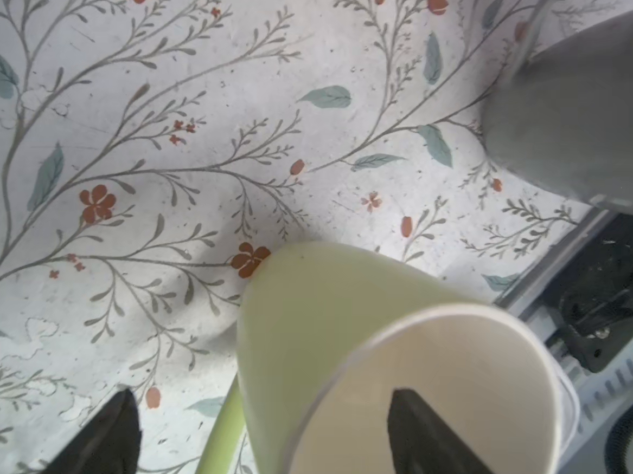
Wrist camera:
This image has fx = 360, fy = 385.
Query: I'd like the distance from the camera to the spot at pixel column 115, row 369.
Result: 7 inches
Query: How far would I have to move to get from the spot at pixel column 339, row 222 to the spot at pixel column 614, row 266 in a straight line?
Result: 7 inches
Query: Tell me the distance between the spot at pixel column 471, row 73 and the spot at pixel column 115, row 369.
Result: 9 inches
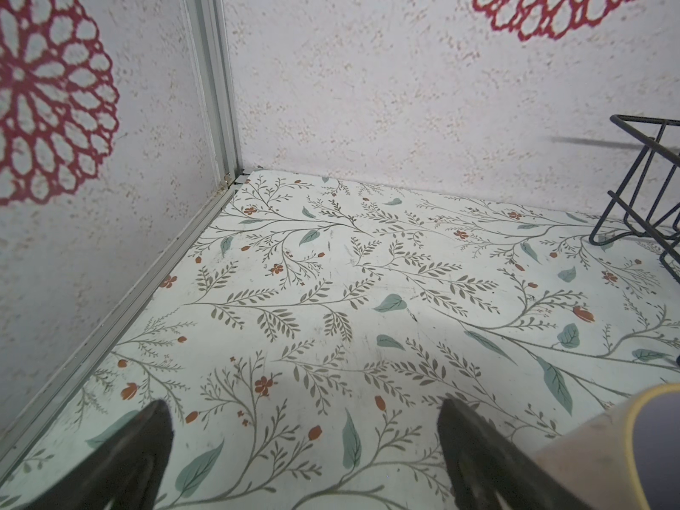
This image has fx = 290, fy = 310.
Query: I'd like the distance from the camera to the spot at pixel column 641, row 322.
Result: 11 inches
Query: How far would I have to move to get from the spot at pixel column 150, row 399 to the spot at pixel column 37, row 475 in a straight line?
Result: 3 inches
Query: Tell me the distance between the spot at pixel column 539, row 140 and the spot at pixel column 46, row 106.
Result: 21 inches
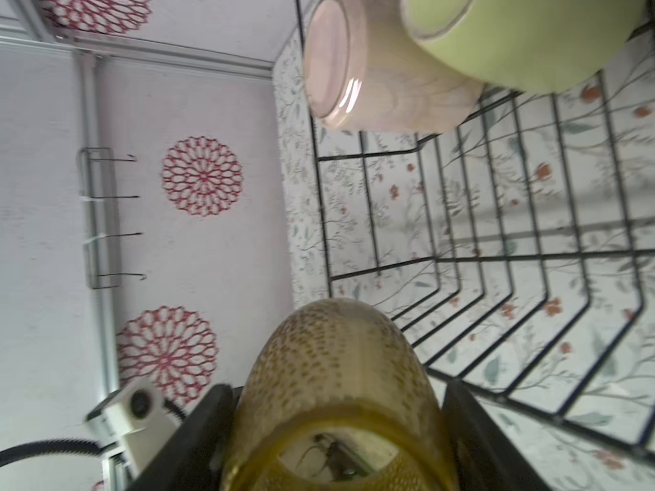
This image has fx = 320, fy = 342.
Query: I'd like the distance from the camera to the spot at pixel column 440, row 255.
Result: 13 inches
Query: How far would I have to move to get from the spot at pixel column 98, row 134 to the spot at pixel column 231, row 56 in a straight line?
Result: 12 inches
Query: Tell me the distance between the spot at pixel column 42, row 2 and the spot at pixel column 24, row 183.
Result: 11 inches
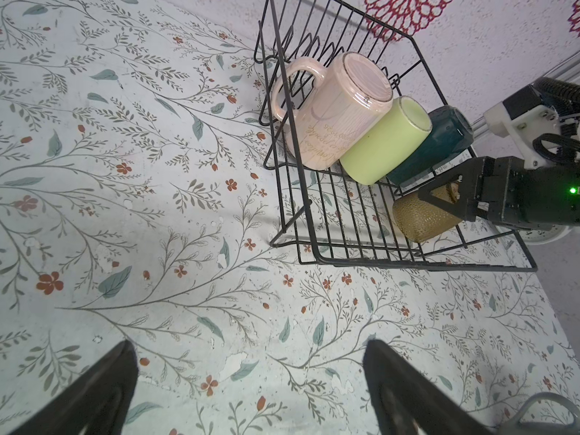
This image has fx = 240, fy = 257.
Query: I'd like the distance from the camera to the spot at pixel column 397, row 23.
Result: 21 inches
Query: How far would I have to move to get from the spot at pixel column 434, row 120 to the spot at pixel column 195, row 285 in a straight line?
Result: 15 inches
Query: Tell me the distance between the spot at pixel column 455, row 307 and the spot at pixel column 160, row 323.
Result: 18 inches
